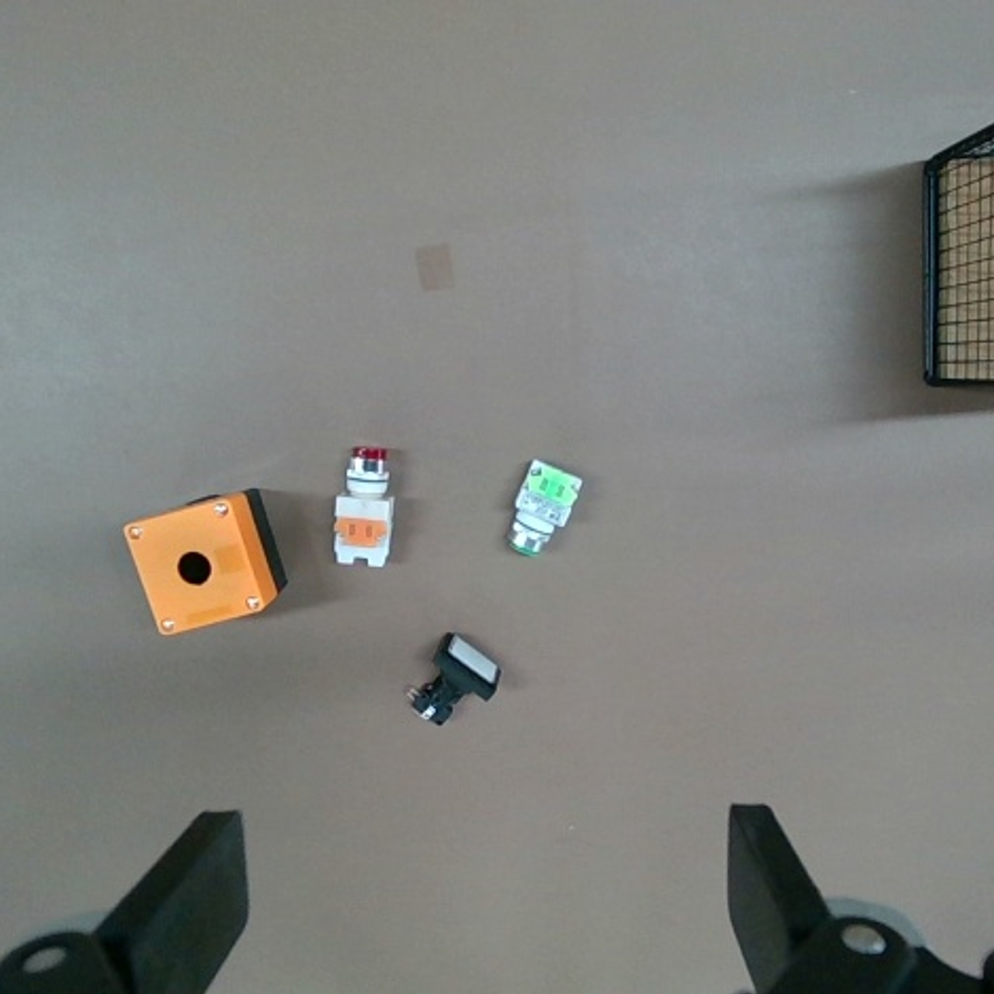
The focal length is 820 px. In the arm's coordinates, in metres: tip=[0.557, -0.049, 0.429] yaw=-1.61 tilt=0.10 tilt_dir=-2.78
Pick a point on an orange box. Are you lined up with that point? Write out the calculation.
Orange box: pixel (206, 559)
Going straight down, the gripper lands at: (506, 496)
Gap right in the picture ≈ -0.197 m
Gap up in the picture ≈ -0.029 m
Picture right, in the arm's axes = (cos(yaw), sin(yaw)) = (cos(-1.61), sin(-1.61)) = (-0.039, -0.999)
Picture up, in the arm's axes = (-sin(yaw), cos(yaw)) = (0.999, -0.039)
Move = gap right * picture right + gap up * picture up = -0.197 * (-0.039, -0.999) + (-0.029) * (0.999, -0.039) = (-0.021, 0.198) m
Goal = tip + move = (0.557, -0.049) + (-0.021, 0.198) = (0.536, 0.149) m
Distance to move = sqrt((-0.021)^2 + 0.198^2) = 0.199 m
Lined up (within 0.02 m)? 0.199 >= 0.02, so no
